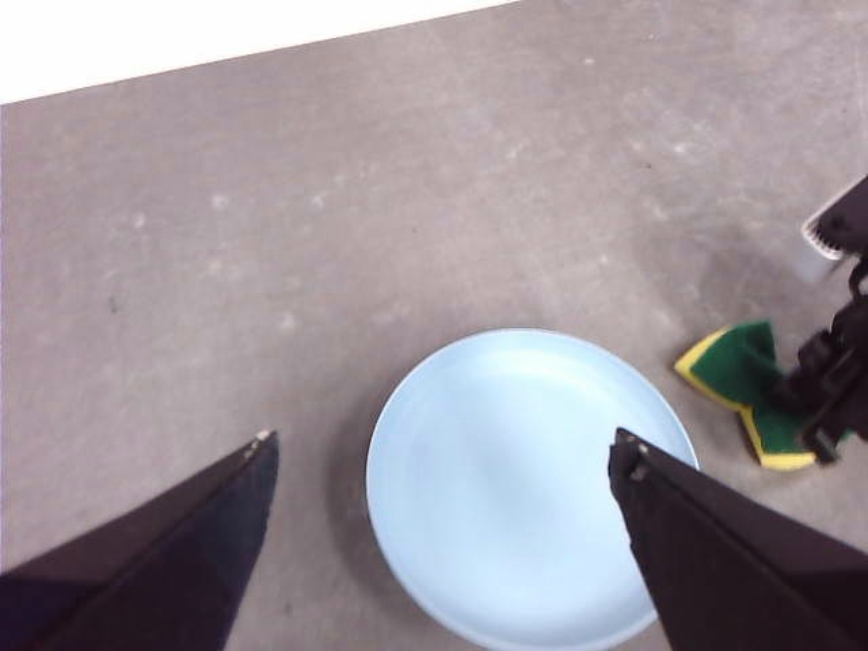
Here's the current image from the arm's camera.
**The sponge: which way does the plate at (495, 516) have to move to get there, right or left?
(1) left
(2) right**
2

**If the robot picked up the plate at (495, 516), which way would it have to carry it in the image to reach the sponge, down or up?
(1) down
(2) up**
2

